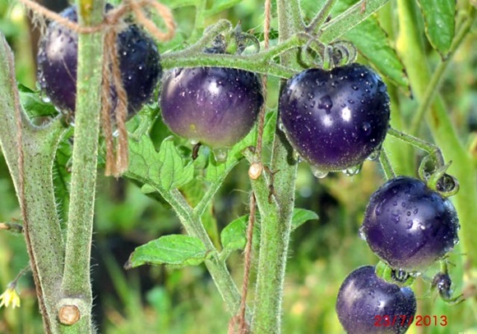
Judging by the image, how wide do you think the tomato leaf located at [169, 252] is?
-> 1.4cm
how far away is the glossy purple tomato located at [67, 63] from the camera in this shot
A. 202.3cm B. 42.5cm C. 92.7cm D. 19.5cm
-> B
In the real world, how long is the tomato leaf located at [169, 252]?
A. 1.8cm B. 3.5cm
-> B
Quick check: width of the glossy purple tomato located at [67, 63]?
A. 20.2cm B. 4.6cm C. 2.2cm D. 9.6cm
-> B
